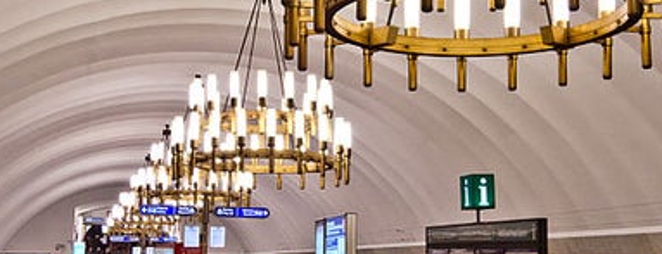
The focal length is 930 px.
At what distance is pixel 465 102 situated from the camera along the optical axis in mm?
15663

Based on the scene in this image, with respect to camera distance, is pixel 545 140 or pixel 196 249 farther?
pixel 196 249

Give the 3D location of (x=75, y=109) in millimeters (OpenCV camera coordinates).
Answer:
(-5560, -375, 20162)

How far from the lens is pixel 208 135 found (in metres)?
12.2

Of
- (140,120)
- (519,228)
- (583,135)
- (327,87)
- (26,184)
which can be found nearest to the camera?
(519,228)

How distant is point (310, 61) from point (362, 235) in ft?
36.2

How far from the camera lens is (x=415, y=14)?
617 centimetres

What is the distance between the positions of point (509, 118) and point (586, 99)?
226 centimetres

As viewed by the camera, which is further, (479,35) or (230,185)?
(230,185)

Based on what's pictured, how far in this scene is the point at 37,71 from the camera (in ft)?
49.7

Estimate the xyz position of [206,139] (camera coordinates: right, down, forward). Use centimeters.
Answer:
(-164, 16, 1224)

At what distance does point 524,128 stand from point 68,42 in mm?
7177

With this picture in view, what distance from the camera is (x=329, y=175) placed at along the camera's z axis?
25.0 meters

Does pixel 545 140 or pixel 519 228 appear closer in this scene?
pixel 519 228

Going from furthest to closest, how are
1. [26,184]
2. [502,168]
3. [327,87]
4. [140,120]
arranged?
[26,184], [140,120], [502,168], [327,87]

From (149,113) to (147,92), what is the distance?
9.35 feet

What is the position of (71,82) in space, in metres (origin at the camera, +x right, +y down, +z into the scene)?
(-4.84, -0.84, 17.34)

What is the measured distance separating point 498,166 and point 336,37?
1130cm

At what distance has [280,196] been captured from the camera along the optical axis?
31666mm

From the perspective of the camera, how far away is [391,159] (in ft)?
67.5

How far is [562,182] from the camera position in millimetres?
14994

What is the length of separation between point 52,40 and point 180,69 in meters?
4.75

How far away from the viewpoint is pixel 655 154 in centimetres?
1241
